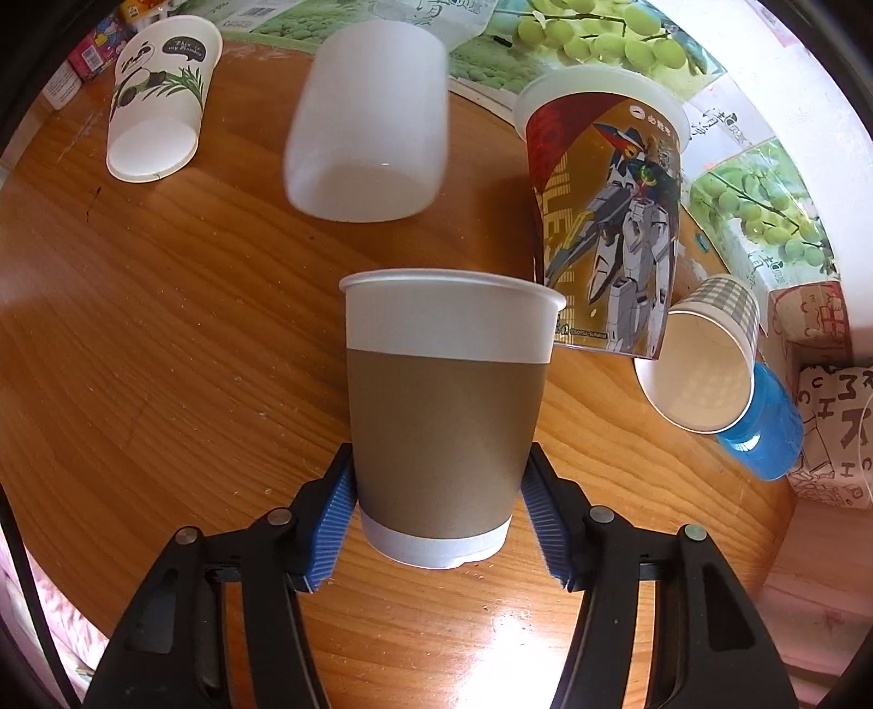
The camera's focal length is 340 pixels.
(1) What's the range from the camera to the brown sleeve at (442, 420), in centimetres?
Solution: That's 8.0 cm.
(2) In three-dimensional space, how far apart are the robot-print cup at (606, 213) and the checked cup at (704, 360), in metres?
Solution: Just about 0.102 m.
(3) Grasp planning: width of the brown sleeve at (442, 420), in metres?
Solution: Close to 0.051 m.
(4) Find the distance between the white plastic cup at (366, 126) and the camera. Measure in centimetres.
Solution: About 8.9 cm from the camera.
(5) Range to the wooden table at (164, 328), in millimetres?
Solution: I'd estimate 117 mm.
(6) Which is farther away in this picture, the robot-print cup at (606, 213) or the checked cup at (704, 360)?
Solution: I'd go with the checked cup.
